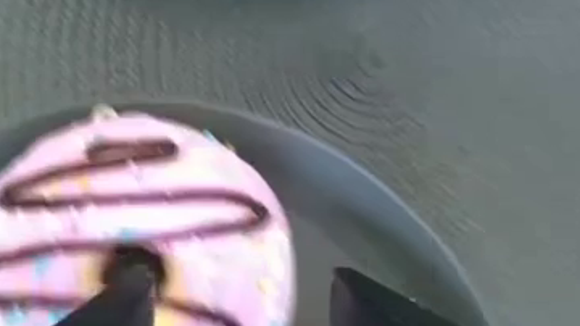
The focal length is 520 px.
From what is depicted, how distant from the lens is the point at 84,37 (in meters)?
0.160

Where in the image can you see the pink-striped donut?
[126,271]

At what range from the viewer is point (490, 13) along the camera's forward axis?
20.0cm

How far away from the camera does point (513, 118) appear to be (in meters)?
0.190

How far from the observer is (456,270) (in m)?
0.163

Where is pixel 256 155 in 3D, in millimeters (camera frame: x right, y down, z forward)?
(-9, -2, 146)

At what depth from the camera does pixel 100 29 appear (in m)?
0.162

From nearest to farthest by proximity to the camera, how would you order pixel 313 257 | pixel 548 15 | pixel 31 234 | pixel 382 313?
pixel 382 313
pixel 31 234
pixel 313 257
pixel 548 15

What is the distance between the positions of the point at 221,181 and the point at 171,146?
1.5cm

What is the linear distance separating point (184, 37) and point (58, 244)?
0.086 metres

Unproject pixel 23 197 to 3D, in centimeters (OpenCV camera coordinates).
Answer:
(-5.9, 0.7, 10.9)

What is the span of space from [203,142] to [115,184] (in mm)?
24

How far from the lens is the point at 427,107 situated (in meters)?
0.183

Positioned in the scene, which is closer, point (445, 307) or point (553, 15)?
point (445, 307)

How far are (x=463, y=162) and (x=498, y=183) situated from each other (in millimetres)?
13

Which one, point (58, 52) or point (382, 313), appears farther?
point (58, 52)

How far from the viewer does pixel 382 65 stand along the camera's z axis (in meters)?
0.184

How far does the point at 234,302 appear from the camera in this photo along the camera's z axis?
0.115 metres
